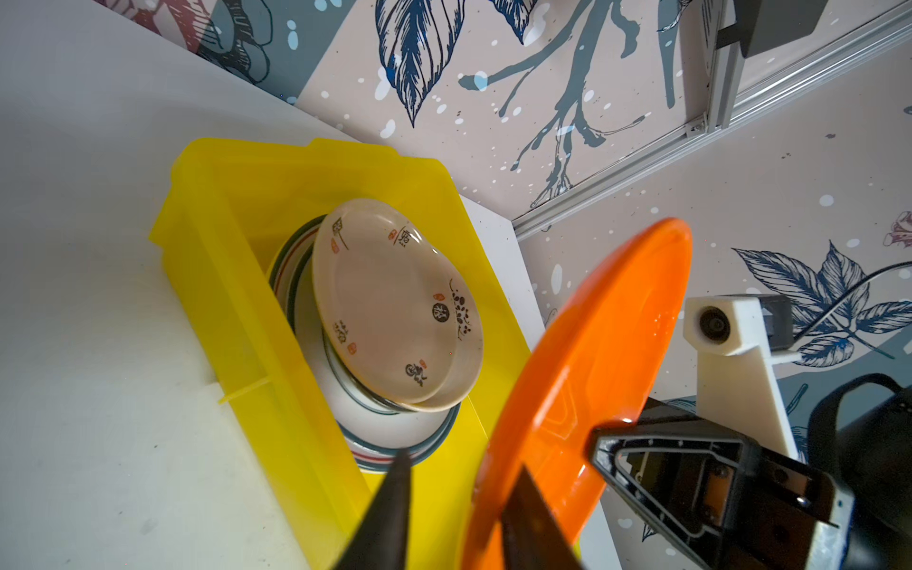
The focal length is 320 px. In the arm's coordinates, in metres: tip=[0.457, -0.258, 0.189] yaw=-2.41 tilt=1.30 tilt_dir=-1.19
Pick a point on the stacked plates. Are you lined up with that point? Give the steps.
Stacked plates: at (394, 305)
Spot straight below the gripper: (209, 507)
Offset right in the image: about 0.061 m
Offset up in the image: about 0.131 m
Image right, in the arm's axes = (cos(yaw), sin(yaw)) = (cos(-2.41), sin(-2.41)) = (-0.744, -0.668)
Image up, in the arm's axes = (-sin(yaw), cos(yaw)) = (0.668, -0.744)
Move = offset right * image right + offset up * image up = 0.061 * (-0.744, -0.668) + 0.131 * (0.668, -0.744) = (0.042, -0.138) m
Target = tip + move = (0.457, -0.258) + (0.042, -0.138) = (0.499, -0.396) m
Distance to move = sqrt(0.042^2 + (-0.138)^2) = 0.144 m
Lined up (within 0.02 m)? 0.144 >= 0.02, so no
